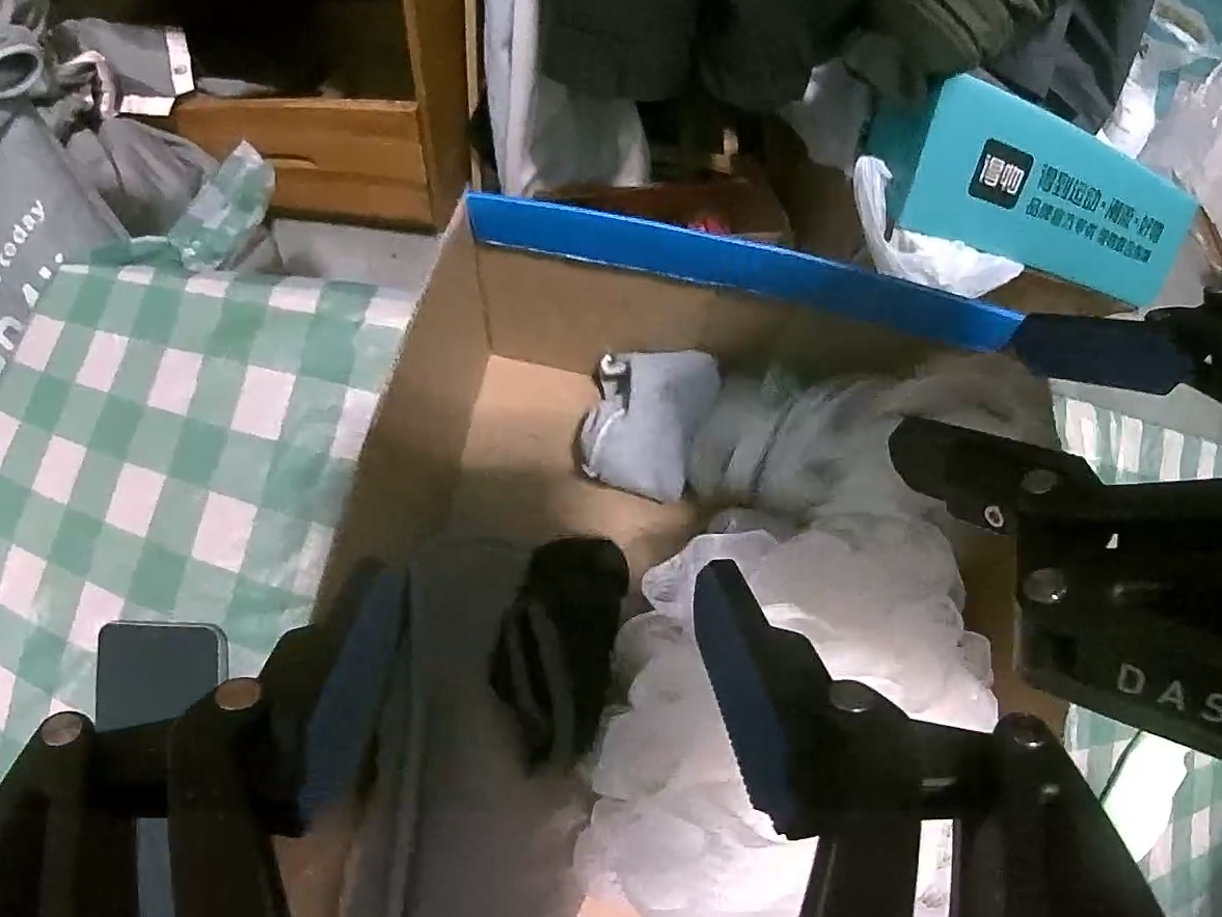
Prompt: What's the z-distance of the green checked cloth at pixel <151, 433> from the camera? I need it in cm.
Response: 30.2 cm.

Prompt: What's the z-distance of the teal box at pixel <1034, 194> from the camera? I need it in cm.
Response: 37.9 cm.

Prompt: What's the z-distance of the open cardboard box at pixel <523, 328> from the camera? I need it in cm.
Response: 28.4 cm.

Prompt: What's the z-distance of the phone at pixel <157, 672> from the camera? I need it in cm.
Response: 24.9 cm.

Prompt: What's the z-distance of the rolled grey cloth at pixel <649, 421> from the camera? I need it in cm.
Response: 25.1 cm.

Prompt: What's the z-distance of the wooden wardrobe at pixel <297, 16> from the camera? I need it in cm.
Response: 81.3 cm.

